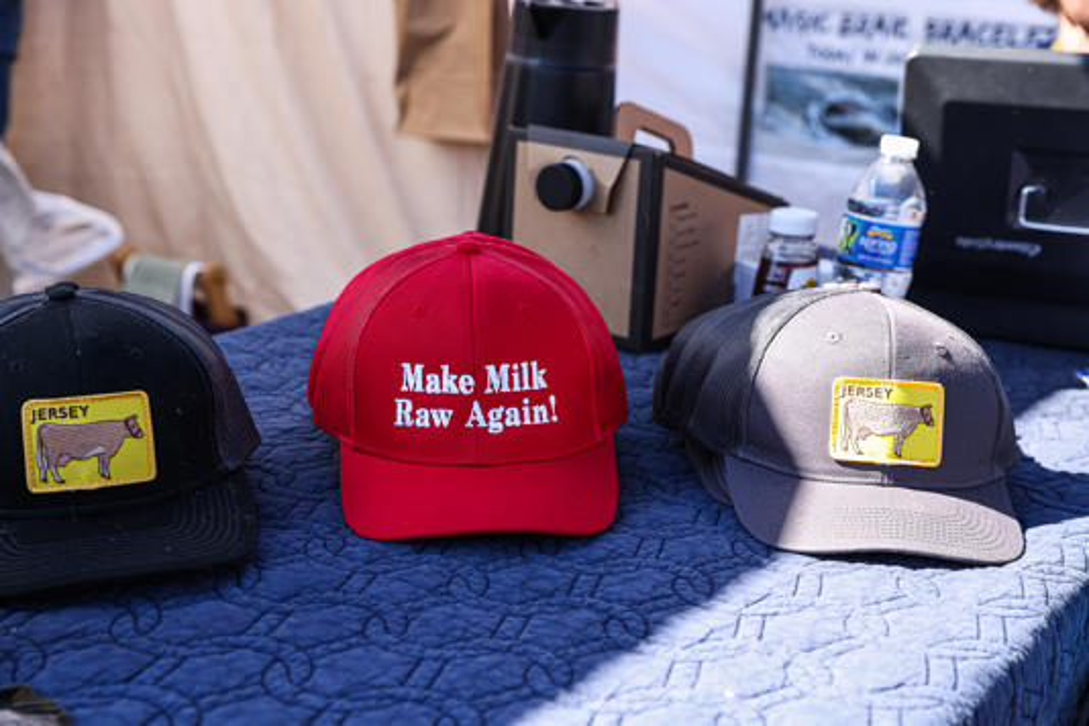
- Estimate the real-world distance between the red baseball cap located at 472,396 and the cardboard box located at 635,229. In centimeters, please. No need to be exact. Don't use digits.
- thirty-one centimetres
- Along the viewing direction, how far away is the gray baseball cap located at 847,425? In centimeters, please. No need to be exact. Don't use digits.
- ninety centimetres
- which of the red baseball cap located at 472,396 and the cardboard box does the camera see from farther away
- the cardboard box
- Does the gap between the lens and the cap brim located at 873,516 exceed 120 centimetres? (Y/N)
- N
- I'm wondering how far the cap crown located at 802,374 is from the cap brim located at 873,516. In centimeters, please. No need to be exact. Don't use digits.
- nine centimetres
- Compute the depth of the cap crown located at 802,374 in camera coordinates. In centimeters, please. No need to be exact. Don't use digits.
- ninety-two centimetres
